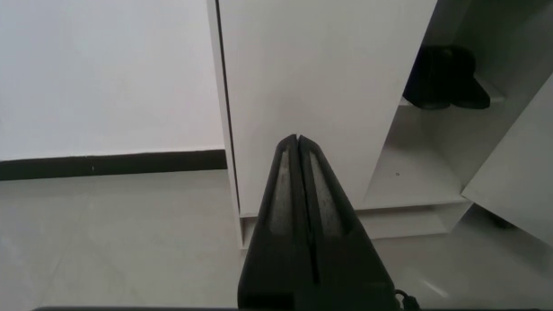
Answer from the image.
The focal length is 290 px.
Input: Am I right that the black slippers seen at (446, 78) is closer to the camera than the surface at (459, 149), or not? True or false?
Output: true
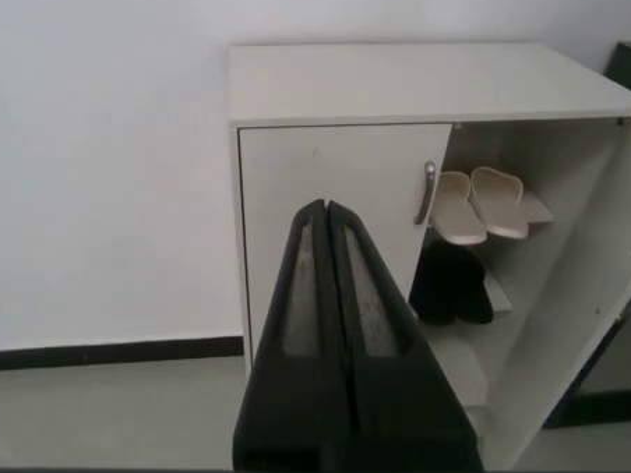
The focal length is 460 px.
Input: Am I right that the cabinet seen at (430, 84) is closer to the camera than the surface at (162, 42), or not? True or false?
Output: true
